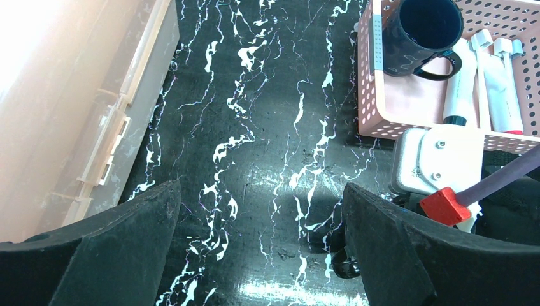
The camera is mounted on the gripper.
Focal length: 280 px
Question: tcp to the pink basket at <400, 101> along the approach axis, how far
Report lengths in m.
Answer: 0.247 meters

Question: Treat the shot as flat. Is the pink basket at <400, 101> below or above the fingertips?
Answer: above

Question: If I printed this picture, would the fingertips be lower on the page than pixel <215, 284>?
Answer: no

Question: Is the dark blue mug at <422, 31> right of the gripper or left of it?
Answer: right

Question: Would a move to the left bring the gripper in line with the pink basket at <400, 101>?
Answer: no

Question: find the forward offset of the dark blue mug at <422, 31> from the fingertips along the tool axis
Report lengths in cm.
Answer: 32.1 centimeters

